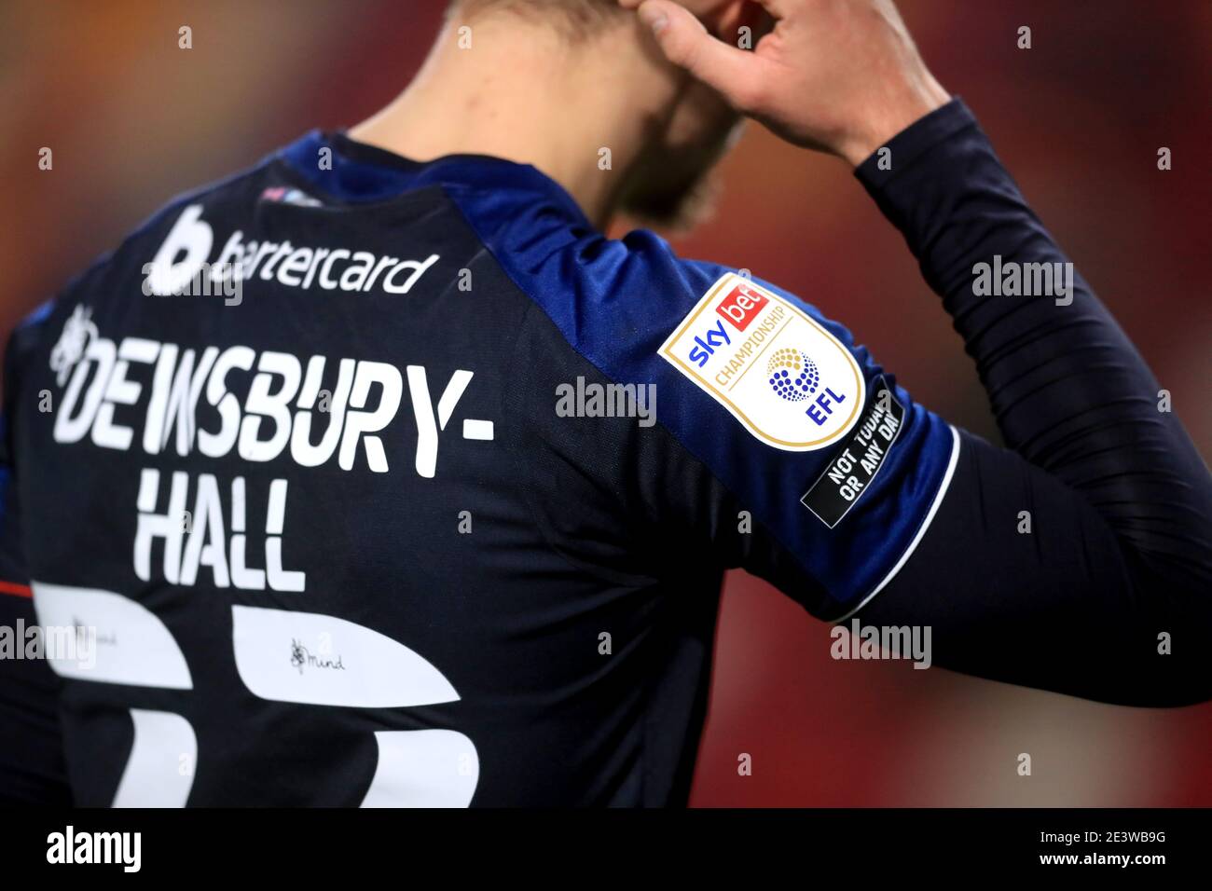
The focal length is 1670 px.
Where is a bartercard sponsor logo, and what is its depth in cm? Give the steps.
Position in the image: (270, 265)
Edges: (144, 265), (425, 272)
Size in the image = √((425 − 144)² + (272 − 265)²) = 281 px
Real size ≈ 12.5 cm
Distance from the camera = focal length × real size ÷ size in the image = 1670 × 12.5 ÷ 281 = 74.3 cm
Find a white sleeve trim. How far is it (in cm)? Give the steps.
Position in the image: (919, 528)
Edges: (844, 621), (957, 431)
Size in the image = √((957 − 844)² + (621 − 431)²) = 221 px
Real size ≈ 9.1 cm
Distance from the camera = focal length × real size ÷ size in the image = 1670 × 9.1 ÷ 221 = 68.8 cm
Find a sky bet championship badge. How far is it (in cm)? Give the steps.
Position in the image: (767, 365)
Edges: (692, 309), (852, 426)
Size in the image = √((852 − 692)² + (426 − 309)²) = 198 px
Real size ≈ 8.0 cm
Distance from the camera = focal length × real size ÷ size in the image = 1670 × 8.0 ÷ 198 = 67.5 cm
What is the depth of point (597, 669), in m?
0.712
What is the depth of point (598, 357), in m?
0.664
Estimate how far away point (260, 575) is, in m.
0.718
